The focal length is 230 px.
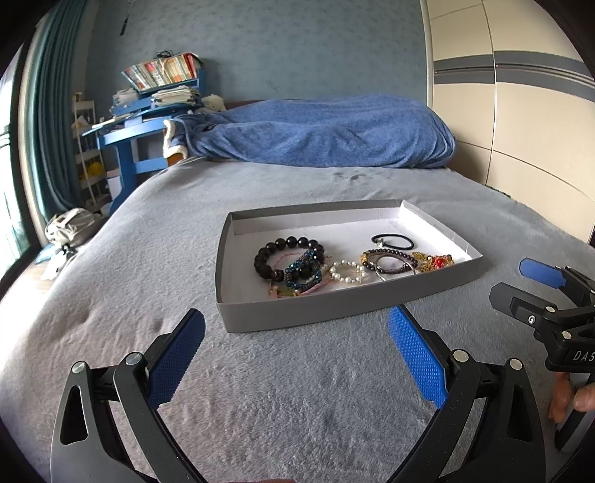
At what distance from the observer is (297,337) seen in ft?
0.581

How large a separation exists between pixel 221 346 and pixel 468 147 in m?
1.910

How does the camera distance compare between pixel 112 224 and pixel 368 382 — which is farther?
pixel 112 224

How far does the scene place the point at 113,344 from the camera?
0.477 feet

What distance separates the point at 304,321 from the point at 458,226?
38.2 cm

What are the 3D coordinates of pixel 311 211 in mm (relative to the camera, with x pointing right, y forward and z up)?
(21, 343, 52)

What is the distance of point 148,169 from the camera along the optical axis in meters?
1.463

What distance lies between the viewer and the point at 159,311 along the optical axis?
0.193 m

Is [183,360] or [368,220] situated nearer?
[183,360]

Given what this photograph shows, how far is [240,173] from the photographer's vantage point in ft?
2.336

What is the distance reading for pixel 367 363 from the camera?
15.1 centimetres

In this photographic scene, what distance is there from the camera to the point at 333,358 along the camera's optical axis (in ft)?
0.517

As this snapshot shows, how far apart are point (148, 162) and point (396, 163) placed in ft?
5.663

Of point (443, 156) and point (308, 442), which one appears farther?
point (443, 156)

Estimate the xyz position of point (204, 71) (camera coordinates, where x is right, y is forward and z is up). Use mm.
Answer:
(-700, 1240, 1306)

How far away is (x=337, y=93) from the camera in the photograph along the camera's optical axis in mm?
1495

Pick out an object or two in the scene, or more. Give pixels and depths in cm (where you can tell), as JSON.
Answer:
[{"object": "bag", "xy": [71, 227]}, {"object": "dark red bead bracelet", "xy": [387, 260]}, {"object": "blue bead bracelet", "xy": [303, 273]}, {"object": "black hair tie", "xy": [392, 242]}, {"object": "wardrobe", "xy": [513, 112]}, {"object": "shallow grey tray", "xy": [316, 314], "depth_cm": 18.1}]

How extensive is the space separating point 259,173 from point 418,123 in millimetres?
790
